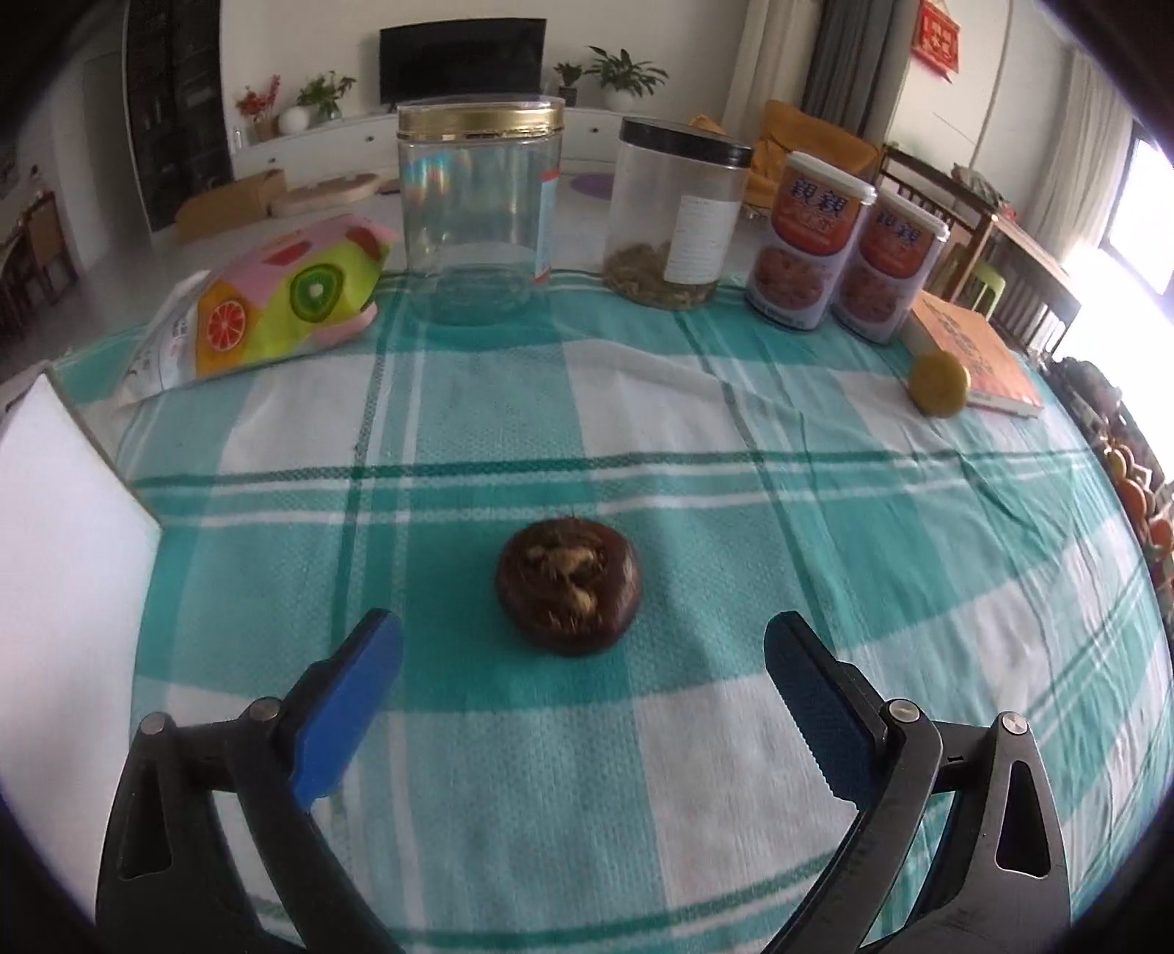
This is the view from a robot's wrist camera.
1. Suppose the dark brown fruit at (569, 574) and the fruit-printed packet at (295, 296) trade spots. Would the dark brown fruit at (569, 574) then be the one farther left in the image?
yes
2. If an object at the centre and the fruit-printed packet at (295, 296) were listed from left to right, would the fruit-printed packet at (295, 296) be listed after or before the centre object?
before
